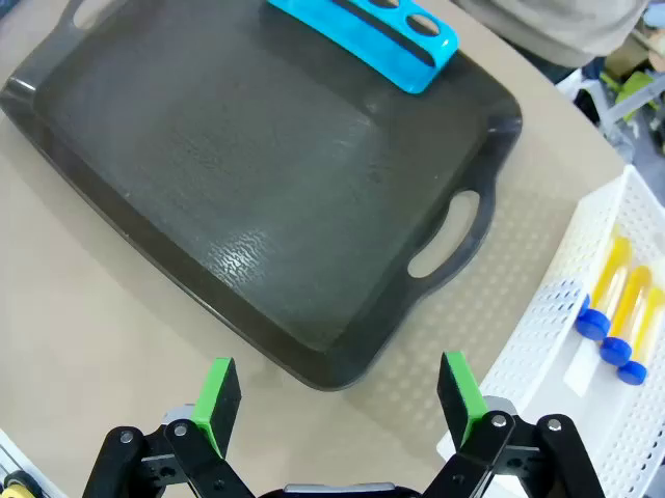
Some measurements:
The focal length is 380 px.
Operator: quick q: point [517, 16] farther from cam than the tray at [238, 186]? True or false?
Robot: true
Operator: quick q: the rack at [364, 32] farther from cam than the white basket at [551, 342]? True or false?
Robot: true
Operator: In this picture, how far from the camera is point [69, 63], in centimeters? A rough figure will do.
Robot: around 25 centimeters
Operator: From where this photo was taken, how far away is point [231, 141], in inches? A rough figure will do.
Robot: around 10 inches
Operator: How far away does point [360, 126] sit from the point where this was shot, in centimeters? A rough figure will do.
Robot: around 28 centimeters
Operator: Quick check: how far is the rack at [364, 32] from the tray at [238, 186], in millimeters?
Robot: around 155 millimeters
